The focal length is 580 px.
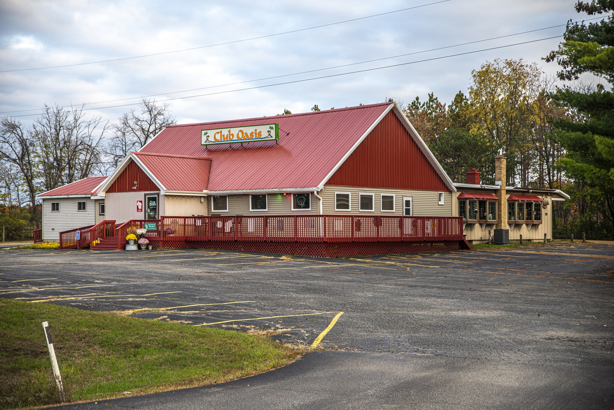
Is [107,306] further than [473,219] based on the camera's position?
No

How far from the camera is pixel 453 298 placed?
1442cm

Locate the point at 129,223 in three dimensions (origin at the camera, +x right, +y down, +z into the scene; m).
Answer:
(-9.47, 1.01, 31.05)

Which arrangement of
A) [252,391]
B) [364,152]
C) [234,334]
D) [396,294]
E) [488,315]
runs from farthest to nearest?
[364,152] > [396,294] > [488,315] > [234,334] > [252,391]

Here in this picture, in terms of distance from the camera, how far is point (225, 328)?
1050cm

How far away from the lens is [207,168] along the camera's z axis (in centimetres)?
3556

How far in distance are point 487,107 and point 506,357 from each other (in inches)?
1972

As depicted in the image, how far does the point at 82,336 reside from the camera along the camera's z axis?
9273 millimetres

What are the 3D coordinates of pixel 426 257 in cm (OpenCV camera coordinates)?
(571, 252, 2777)

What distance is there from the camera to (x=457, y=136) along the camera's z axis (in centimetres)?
5138

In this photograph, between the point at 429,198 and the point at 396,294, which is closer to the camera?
the point at 396,294

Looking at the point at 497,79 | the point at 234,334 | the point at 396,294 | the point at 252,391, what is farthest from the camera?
the point at 497,79

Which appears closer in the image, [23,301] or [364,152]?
[23,301]

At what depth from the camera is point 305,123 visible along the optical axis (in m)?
36.4

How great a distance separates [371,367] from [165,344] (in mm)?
3265

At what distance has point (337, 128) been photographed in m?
34.4

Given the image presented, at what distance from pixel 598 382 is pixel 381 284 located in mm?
10304

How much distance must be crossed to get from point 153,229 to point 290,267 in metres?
11.6

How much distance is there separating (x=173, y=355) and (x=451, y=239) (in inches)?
1052

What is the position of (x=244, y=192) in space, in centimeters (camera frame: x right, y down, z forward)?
(-338, -68, 3158)

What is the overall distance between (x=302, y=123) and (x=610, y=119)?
18855mm

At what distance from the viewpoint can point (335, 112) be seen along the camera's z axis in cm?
3619

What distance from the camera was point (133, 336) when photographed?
370 inches
